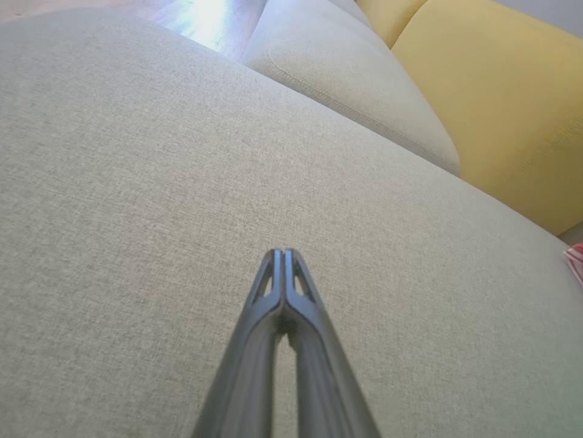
What is the depth value of the spot at (378,328)?
1: 20.3cm 2: 43.2cm 3: 91.8cm
1
Does the spot at (333,174) sit beyond the 20cm mark from the camera?
1: No 2: Yes
2
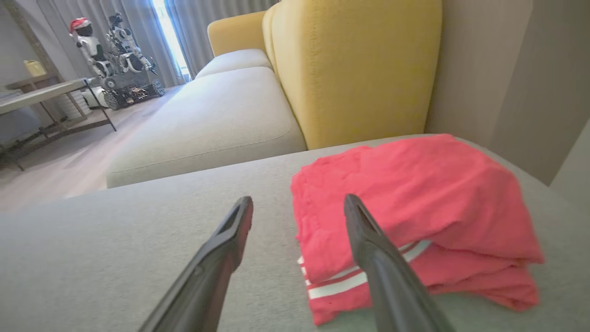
What is the depth value of the spot at (125,64)?
1: 933.9cm 2: 276.3cm 3: 414.6cm 4: 622.3cm
2
Does the spot at (148,114) sit beyond the 360cm mark from the camera?
1: No 2: Yes
1
